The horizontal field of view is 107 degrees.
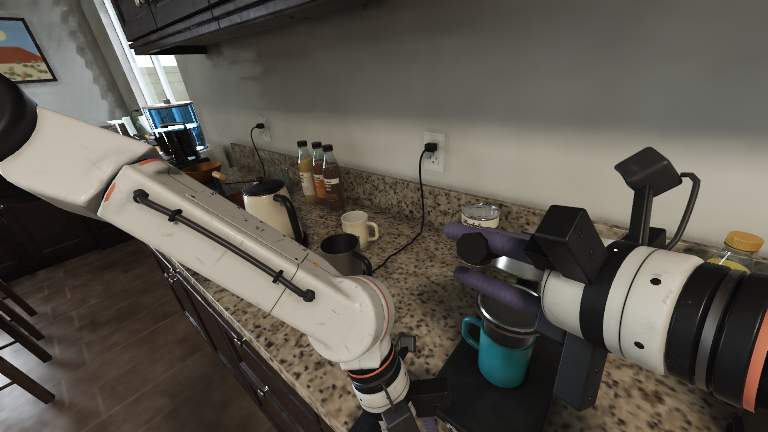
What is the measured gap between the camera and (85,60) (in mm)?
2840

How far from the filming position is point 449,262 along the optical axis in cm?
81.6

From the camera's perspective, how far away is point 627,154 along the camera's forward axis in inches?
23.60

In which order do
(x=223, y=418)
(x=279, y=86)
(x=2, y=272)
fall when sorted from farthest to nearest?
(x=2, y=272), (x=223, y=418), (x=279, y=86)

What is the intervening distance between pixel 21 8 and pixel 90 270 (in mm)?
2335

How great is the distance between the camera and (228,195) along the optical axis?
1.094 metres

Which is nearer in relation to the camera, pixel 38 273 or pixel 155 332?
pixel 155 332

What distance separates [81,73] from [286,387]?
3921mm

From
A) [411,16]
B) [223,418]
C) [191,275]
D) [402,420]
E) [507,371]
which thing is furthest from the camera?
[223,418]

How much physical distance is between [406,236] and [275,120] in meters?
0.912

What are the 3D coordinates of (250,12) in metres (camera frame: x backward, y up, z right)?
(-0.694, 0.490, -0.321)

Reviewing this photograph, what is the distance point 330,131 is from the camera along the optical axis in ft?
3.832

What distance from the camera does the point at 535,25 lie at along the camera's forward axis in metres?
0.611

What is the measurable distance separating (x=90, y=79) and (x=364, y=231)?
3797 mm

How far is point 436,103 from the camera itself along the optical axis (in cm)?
82.6

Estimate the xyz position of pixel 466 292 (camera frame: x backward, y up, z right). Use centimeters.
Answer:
(-70.7, -18.8, 20.2)

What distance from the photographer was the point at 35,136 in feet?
0.847

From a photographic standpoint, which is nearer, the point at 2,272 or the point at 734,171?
the point at 734,171

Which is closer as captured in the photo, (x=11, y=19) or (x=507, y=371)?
(x=507, y=371)

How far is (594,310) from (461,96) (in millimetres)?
719

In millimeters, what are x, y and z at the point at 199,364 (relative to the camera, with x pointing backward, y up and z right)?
(-1628, -839, -1042)

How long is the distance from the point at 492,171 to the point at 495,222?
157 millimetres

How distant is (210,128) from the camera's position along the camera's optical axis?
193.5 centimetres
